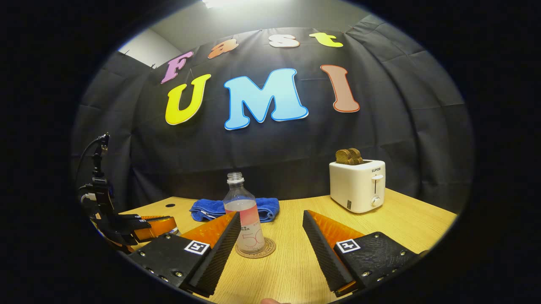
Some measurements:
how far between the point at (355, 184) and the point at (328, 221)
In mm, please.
263mm
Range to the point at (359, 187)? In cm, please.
29.6cm
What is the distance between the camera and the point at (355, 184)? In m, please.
0.307m
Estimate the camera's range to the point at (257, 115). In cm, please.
55.2cm
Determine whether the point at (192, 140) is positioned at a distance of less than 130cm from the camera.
Yes
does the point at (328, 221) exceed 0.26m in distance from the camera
No
